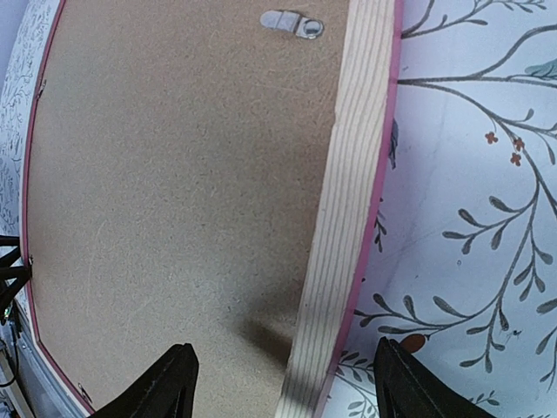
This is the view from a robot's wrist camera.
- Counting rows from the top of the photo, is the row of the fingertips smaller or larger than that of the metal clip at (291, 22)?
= larger
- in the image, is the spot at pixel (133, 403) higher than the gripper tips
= no
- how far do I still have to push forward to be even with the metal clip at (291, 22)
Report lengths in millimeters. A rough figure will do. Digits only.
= 60
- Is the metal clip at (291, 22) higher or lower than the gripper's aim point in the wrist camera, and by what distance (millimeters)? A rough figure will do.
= up: 110
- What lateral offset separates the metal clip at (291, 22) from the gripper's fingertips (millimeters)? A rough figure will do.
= right: 3
